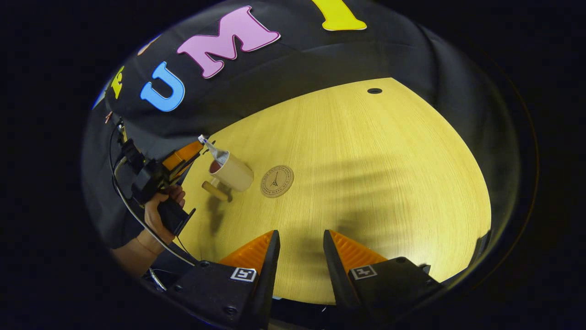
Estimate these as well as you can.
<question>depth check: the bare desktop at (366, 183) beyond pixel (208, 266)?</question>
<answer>yes</answer>
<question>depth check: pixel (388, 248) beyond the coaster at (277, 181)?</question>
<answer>no</answer>
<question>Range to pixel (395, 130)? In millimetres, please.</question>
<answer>Pixel (395, 130) sits about 264 mm away.</answer>
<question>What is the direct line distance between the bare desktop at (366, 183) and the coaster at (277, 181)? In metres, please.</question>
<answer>Straight line: 0.20 m.</answer>
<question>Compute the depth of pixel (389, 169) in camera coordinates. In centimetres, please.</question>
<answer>23 cm, roughly.</answer>
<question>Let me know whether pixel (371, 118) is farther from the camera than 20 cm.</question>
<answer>yes</answer>
